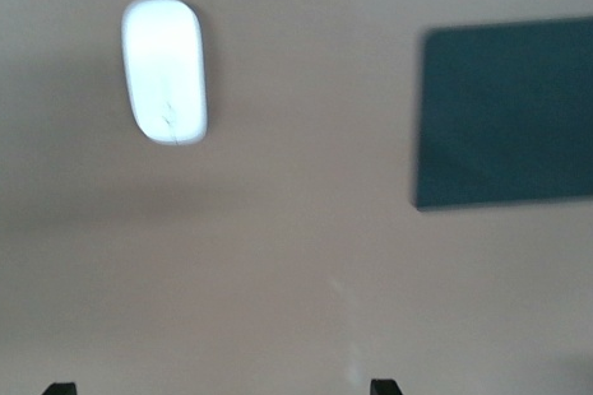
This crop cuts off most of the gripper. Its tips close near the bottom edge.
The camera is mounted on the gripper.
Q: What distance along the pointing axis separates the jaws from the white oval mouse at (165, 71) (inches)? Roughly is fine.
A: Roughly 10 in.
